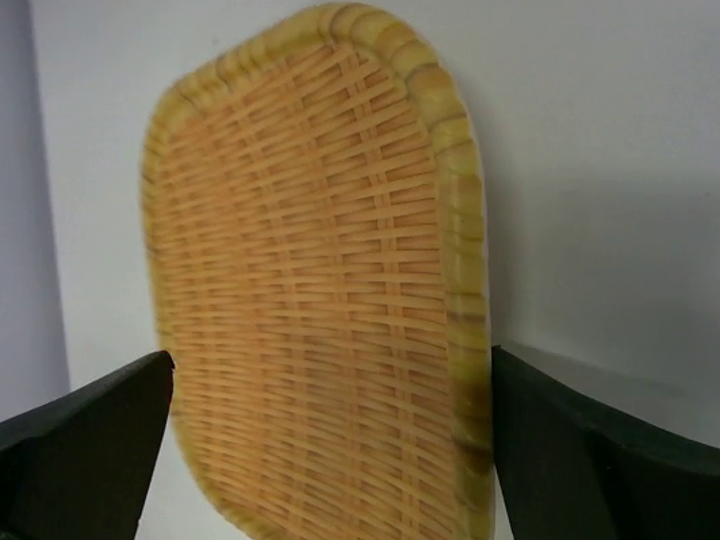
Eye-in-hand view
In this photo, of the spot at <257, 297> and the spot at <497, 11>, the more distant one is the spot at <257, 297>.
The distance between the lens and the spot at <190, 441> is twenty-five centimetres.
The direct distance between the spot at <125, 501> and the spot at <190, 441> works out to fourteen centimetres.
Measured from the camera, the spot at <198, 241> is twenty-three centimetres away.
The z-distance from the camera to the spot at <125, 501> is eleven centimetres.
